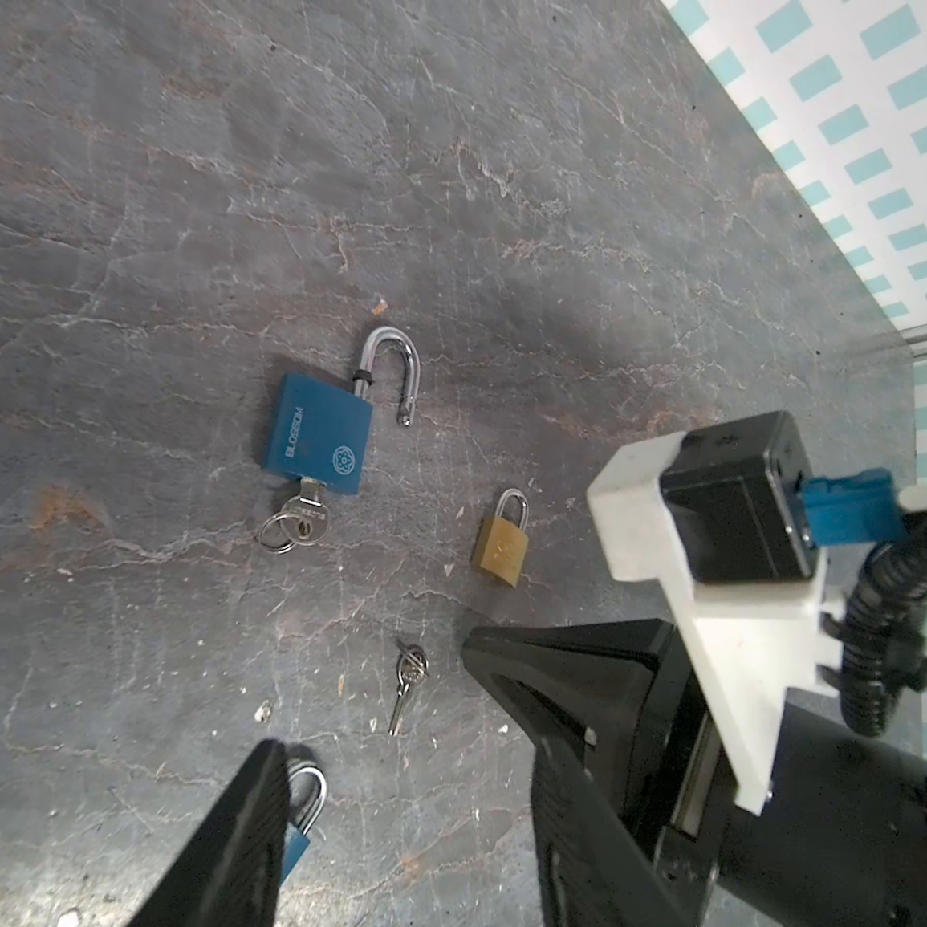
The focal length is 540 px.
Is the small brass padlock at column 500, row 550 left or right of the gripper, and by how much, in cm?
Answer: 4.6 cm right, roughly.
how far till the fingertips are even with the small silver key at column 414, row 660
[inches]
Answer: 4.3 in more.
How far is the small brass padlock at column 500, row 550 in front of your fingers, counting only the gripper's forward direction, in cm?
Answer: 14.3 cm from the fingertips.
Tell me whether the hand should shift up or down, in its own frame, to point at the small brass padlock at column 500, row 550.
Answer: The gripper should go down.
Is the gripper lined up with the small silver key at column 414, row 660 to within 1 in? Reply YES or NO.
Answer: NO
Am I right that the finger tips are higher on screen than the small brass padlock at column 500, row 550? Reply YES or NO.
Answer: NO.
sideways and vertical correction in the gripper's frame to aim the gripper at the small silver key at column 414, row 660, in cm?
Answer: It's 0.6 cm right and 8.4 cm down in the gripper's frame.
